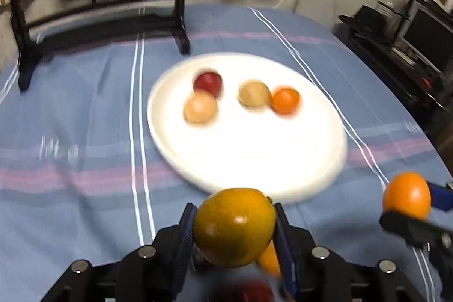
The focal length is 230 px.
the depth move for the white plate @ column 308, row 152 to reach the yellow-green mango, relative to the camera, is closer
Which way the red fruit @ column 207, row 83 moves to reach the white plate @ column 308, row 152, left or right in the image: right.
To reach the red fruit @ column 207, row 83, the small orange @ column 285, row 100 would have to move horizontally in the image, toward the left.
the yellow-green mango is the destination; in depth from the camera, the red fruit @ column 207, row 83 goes closer
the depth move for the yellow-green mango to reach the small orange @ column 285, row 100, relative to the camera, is farther
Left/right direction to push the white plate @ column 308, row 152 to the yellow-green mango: left.
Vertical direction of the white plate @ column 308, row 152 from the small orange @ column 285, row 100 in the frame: down
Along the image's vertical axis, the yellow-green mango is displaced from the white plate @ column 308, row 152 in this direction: down.
